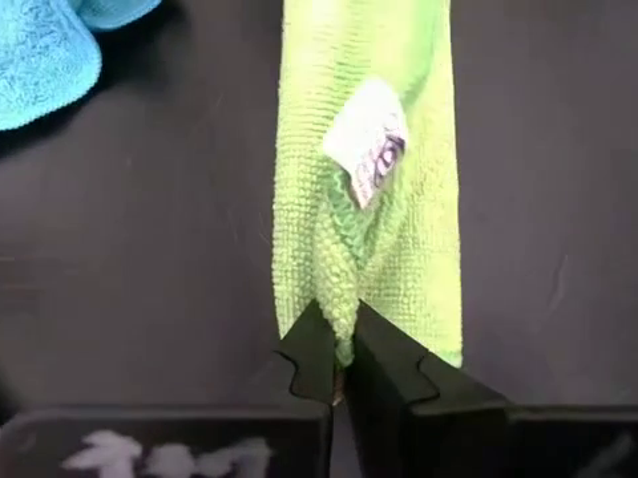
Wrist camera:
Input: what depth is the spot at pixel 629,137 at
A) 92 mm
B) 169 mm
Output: B) 169 mm
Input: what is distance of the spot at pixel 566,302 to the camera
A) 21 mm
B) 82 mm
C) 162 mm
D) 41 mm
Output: C) 162 mm
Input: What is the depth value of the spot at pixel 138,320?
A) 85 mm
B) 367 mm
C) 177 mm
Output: C) 177 mm
